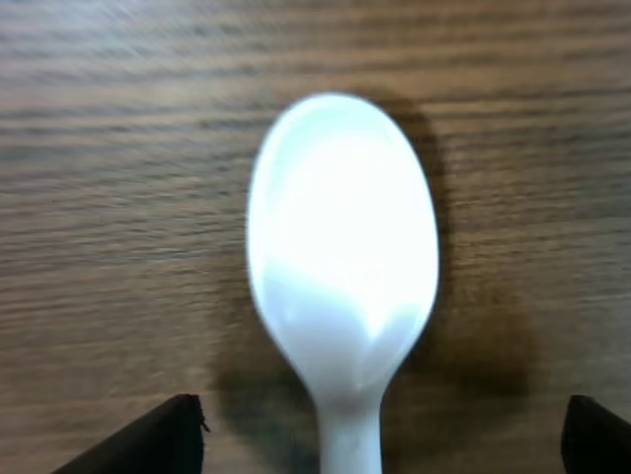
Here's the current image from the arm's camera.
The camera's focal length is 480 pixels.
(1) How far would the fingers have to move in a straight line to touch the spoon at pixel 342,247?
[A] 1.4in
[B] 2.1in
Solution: A
